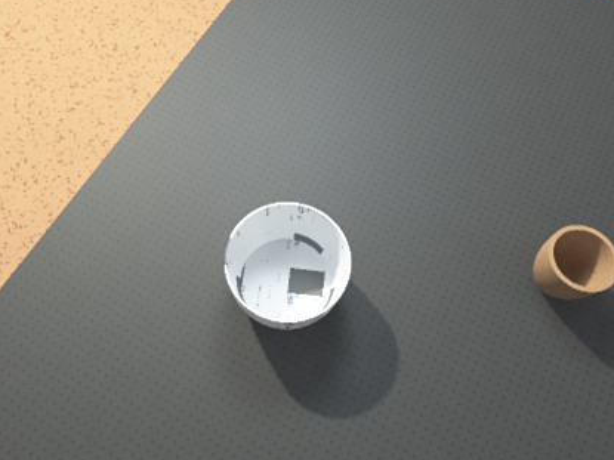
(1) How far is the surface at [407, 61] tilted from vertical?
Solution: 90 deg
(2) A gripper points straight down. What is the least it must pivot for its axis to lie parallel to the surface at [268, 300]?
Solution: 90 deg
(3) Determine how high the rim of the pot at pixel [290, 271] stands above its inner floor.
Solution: 6.7 centimetres
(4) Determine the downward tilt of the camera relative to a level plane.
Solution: 67 deg
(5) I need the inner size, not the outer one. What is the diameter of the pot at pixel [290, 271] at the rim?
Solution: 11.5 centimetres
